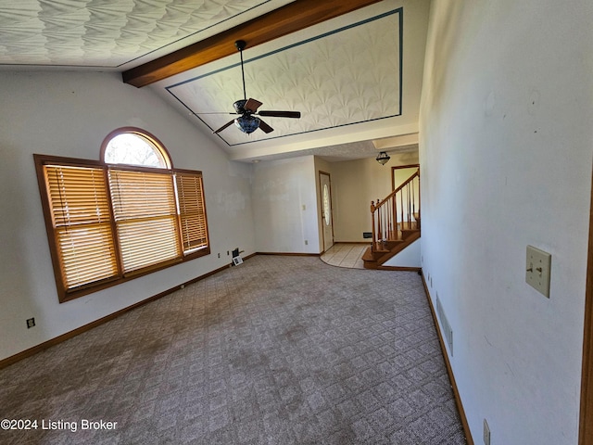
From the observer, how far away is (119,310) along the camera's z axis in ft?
11.3

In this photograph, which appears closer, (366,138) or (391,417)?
(391,417)

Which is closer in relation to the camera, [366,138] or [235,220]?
[366,138]

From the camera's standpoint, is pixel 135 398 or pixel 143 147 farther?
pixel 143 147

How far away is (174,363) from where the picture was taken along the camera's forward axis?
2322 millimetres

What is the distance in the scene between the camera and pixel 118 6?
1.94 meters

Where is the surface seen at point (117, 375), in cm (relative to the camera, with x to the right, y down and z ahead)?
(-164, 139, 222)

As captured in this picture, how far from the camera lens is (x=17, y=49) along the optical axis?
2.15 metres

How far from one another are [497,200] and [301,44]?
10.2ft

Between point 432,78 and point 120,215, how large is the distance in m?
4.27

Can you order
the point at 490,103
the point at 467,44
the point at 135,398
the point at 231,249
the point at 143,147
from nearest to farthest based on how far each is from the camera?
the point at 490,103
the point at 467,44
the point at 135,398
the point at 143,147
the point at 231,249

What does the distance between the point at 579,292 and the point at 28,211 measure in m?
4.13

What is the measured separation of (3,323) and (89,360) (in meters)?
0.93

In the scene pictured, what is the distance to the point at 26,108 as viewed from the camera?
2.66 m

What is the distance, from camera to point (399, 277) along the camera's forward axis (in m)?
4.18

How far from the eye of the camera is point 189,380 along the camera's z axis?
2082 millimetres

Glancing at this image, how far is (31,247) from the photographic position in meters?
2.65

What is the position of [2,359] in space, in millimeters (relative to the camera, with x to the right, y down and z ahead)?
(-2941, 1366, 2428)

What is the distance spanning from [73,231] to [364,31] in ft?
14.0

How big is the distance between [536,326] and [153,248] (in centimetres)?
449

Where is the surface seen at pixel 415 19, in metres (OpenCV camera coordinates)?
(1.28, -2.18, 2.62)

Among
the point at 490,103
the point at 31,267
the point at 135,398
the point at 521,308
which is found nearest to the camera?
the point at 521,308

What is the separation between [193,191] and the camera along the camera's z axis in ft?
15.7
